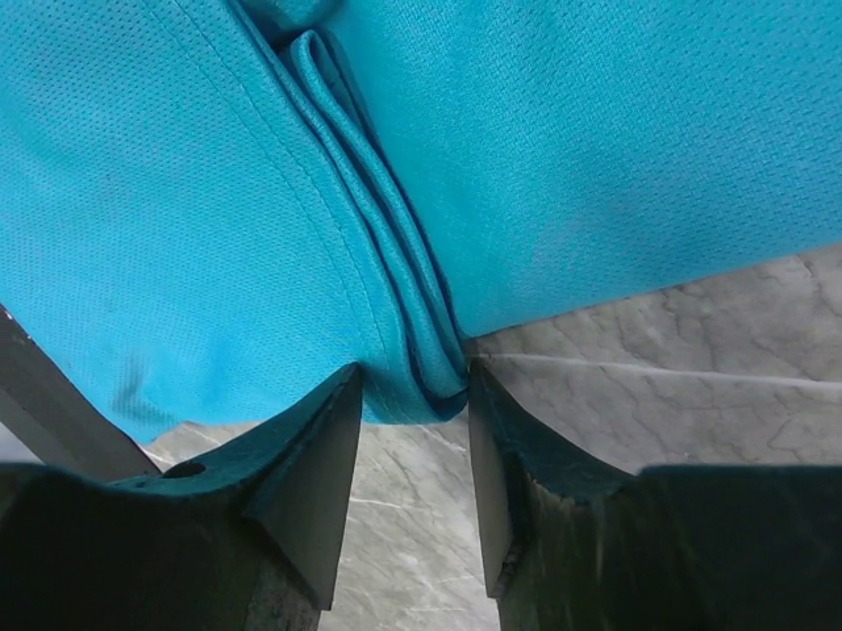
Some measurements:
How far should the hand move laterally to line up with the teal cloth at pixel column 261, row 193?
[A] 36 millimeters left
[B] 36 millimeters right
[A] 36 millimeters left
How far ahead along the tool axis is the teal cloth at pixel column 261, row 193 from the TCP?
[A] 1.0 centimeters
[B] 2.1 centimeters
[B] 2.1 centimeters
